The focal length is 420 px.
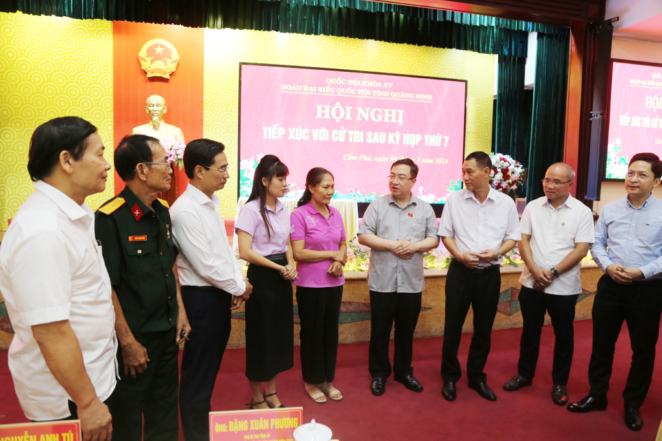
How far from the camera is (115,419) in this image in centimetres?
149

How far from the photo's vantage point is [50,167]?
108 centimetres

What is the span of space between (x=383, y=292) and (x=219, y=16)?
4.93m

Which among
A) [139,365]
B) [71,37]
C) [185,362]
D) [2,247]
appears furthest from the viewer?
[71,37]

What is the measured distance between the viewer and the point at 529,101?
8.09m

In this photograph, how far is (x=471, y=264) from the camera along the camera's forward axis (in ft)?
8.45

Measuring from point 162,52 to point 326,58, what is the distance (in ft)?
8.01

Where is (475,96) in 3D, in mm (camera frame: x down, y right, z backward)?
(-2201, 2563, -7445)

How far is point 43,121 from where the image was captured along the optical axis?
572 centimetres

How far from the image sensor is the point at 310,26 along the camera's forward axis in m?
6.21

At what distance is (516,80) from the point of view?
7.70 metres

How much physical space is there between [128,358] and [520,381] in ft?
7.96

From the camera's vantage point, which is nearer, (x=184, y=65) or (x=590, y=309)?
(x=590, y=309)

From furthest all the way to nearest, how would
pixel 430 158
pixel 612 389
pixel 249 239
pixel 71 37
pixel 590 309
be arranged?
1. pixel 430 158
2. pixel 71 37
3. pixel 590 309
4. pixel 612 389
5. pixel 249 239

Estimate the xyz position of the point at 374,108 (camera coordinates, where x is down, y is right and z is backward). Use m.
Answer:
(-1.83, 0.71, -6.88)

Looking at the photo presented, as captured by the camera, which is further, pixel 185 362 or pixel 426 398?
pixel 426 398

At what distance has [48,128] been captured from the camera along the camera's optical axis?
3.46ft

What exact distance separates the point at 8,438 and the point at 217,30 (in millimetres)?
6394

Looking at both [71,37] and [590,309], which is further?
[71,37]

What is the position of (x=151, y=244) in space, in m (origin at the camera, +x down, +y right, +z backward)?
(0.09, -0.66, -1.54)

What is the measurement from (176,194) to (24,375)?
13.6 feet

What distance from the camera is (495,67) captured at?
7.56 m

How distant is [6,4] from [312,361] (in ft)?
18.7
